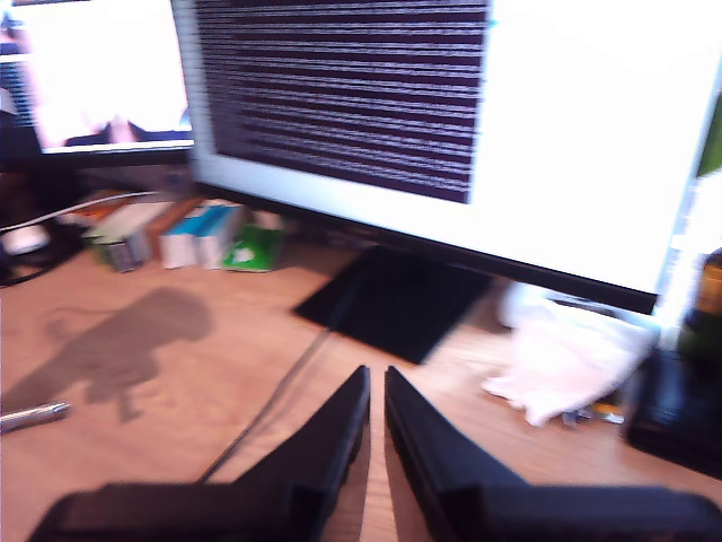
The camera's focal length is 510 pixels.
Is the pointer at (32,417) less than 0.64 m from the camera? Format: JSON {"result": true}
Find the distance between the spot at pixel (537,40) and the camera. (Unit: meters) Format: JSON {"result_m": 0.367}
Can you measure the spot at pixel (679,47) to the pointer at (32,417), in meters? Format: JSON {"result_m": 0.612}
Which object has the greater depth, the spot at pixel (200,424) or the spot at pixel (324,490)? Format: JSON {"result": "spot at pixel (200,424)"}
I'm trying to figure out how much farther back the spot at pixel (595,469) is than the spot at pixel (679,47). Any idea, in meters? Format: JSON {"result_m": 0.090}
